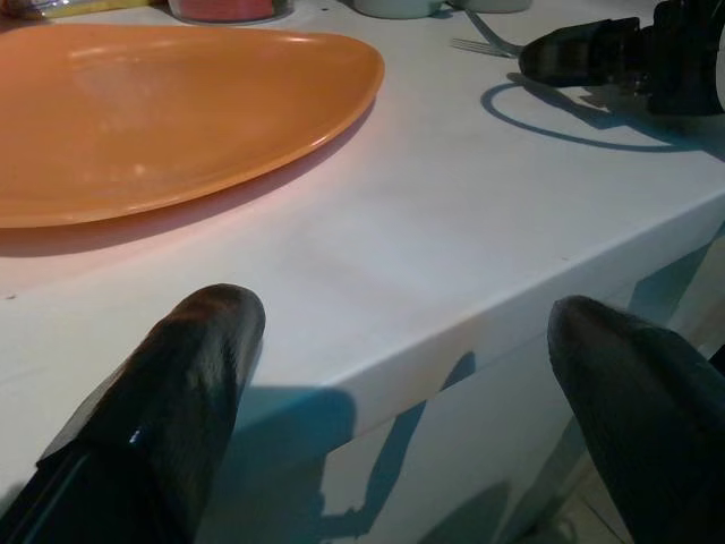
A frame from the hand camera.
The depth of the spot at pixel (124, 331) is 128 mm.
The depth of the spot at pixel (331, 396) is 117 mm.
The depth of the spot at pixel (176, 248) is 155 mm.
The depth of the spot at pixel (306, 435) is 120 mm.
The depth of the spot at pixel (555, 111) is 245 mm.
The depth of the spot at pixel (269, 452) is 115 mm.
